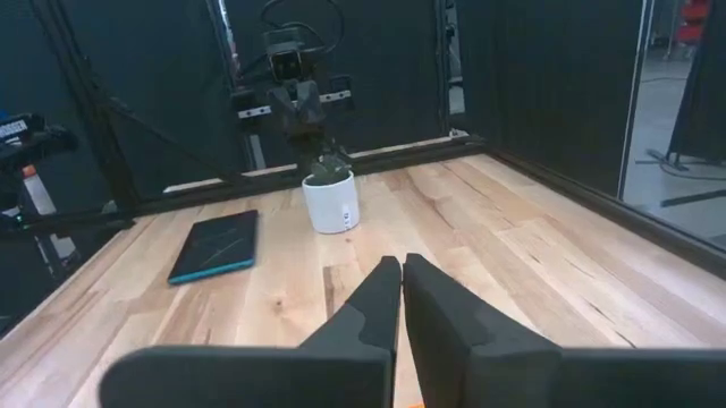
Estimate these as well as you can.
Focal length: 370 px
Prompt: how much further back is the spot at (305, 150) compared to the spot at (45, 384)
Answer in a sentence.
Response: In this image, the spot at (305, 150) is behind the spot at (45, 384) by roughly 22.4 cm.

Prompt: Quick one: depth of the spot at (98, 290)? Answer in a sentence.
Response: Measured from the camera, the spot at (98, 290) is 47.9 cm away.

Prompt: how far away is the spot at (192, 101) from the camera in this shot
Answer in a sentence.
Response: The spot at (192, 101) sits 84.8 cm from the camera.

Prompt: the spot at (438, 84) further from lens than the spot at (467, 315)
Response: yes

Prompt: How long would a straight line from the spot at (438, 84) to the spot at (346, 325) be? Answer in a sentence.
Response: The vector from the spot at (438, 84) to the spot at (346, 325) has a length of 99.8 cm.

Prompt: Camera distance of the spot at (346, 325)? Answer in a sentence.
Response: The z-distance from the camera to the spot at (346, 325) is 6.4 cm.

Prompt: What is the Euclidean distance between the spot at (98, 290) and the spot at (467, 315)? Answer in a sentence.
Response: The straight-line distance between the spot at (98, 290) and the spot at (467, 315) is 56.0 cm.

